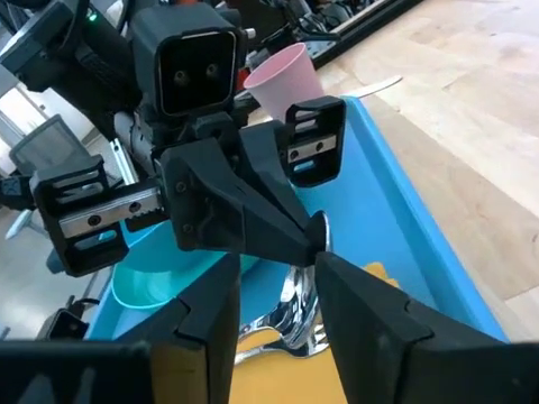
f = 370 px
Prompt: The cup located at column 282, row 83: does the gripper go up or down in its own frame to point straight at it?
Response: up

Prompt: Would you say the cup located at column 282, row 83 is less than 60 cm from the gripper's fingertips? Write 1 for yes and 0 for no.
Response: 1

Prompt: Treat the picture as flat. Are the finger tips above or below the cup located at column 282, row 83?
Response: below

